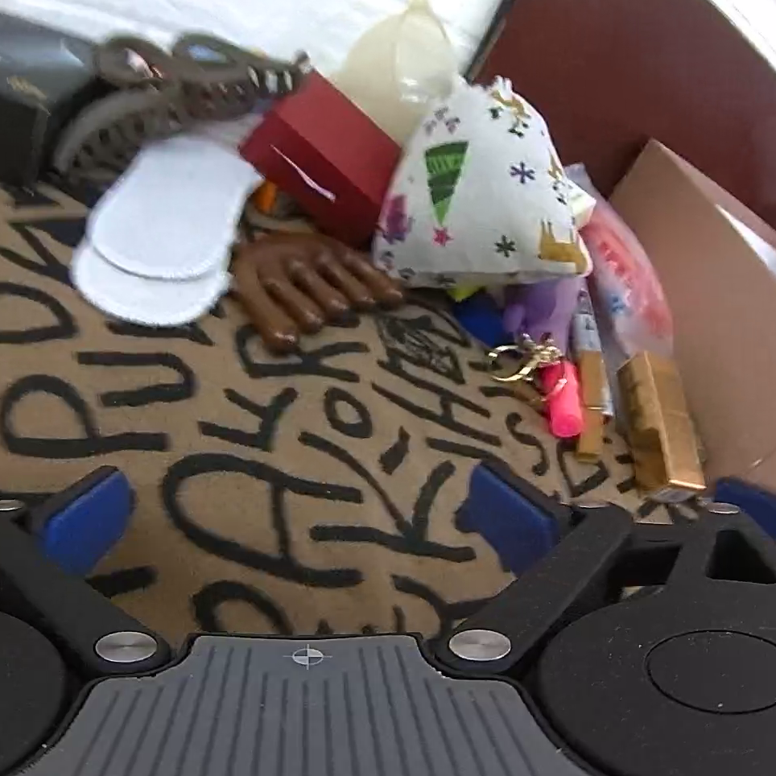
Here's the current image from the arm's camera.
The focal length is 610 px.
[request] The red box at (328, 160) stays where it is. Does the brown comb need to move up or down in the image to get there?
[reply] Up.
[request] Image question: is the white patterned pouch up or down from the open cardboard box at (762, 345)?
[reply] Up.
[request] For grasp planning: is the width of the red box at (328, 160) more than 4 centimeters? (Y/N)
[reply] Y.
